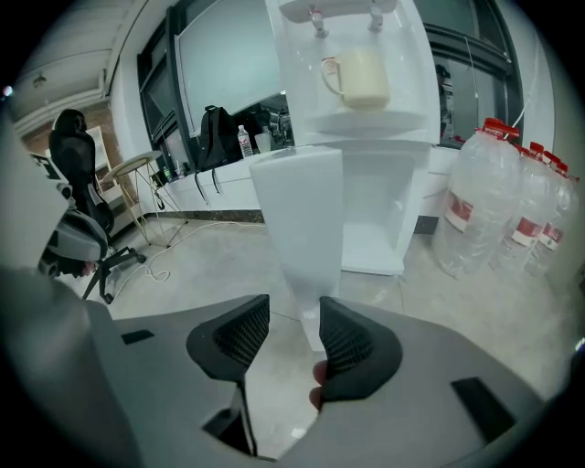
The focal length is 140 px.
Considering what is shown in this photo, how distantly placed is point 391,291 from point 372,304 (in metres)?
0.082

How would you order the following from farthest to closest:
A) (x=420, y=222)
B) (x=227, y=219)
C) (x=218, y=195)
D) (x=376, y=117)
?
(x=227, y=219) > (x=218, y=195) > (x=420, y=222) > (x=376, y=117)

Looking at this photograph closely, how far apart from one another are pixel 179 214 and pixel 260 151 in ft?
4.074

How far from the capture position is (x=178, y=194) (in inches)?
42.19

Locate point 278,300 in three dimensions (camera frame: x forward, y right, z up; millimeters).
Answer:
(410, -47, -229)

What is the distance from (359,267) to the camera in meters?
0.404

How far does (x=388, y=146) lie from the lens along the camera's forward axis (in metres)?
0.209

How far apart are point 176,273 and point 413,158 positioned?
100.8 cm

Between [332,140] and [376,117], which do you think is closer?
[376,117]

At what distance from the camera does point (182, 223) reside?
1.171 m

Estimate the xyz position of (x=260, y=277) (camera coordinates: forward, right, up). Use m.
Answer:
(0.501, -0.125, -0.186)

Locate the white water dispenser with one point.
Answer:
(366, 138)

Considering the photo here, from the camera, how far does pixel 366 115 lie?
17.4cm

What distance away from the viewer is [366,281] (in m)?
0.401

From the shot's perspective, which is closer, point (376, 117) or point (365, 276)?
point (376, 117)

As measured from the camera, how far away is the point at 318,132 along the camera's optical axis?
9.40 inches

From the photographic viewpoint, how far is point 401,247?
353 millimetres

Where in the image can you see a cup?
[362,78]

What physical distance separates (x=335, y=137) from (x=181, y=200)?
1.449m
